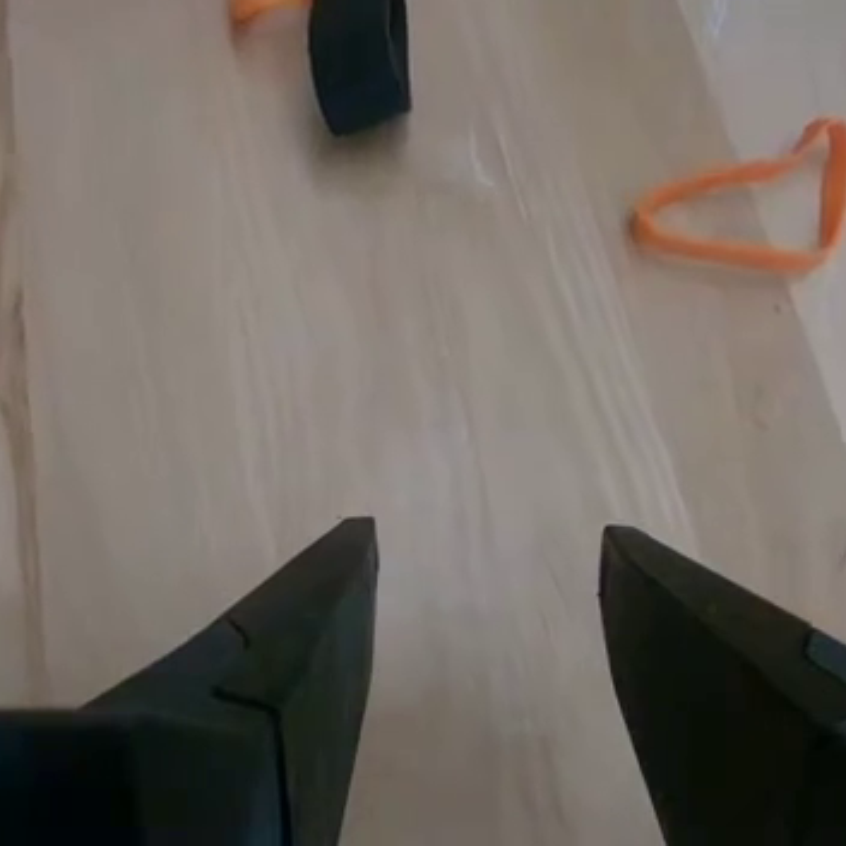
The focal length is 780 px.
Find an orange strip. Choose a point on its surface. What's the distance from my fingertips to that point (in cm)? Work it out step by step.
Where the fingertips would meet: pixel (499, 550), depth: about 10.9 cm
Orange strip: pixel (751, 255), depth: about 20.5 cm
Forward = object depth - fingertip depth = 20.5 - 10.9 = 9.6 cm
Right of the fingertips: about 7.6 cm
Down from the fingertips: about -6.1 cm
Straight-line distance = sqrt(forward^2 + right^2 + down^2) = sqrt(9.6^2 + 7.6^2 + (-6.1)^2) = 13.7 cm
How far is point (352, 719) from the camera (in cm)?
8.6
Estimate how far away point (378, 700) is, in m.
0.156
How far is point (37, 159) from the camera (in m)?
0.182
